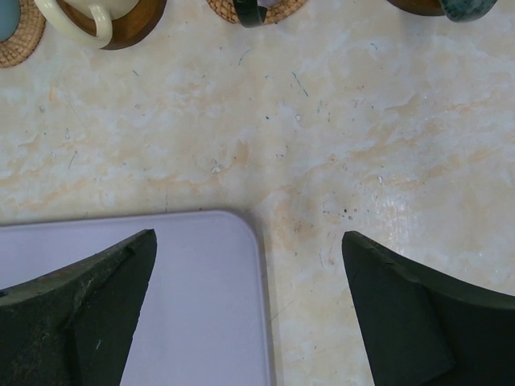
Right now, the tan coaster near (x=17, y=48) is 32.2 cm from the gripper tips.
